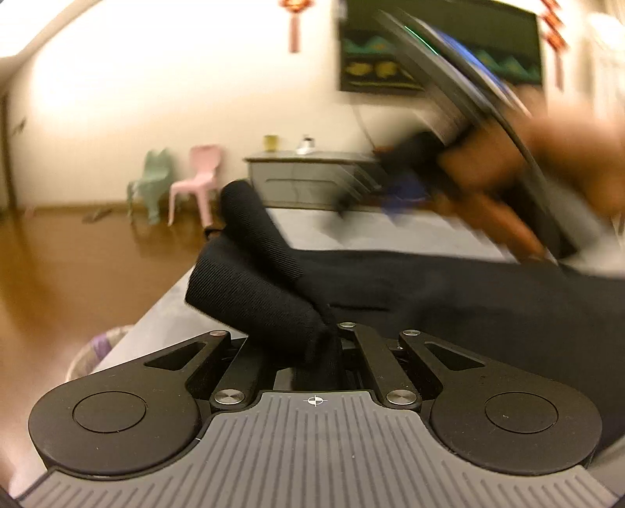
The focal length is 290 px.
Looking through the camera, the spot at (153,157) is about 2.25 meters away.
The nearer to the camera, of the spot at (295,136) and the spot at (199,422), is the spot at (199,422).
The spot at (396,121) has a depth from the camera of 1.84 meters.
The distance from the camera to the spot at (141,40) comes out to 1.75 meters.
The distance from the camera to the spot at (231,30) comes out to 1.72 meters.
The camera is separated from the spot at (281,172) by 1.76 meters.
As the crow flies, the spot at (141,40) to the spot at (396,121) is 2.34 meters.
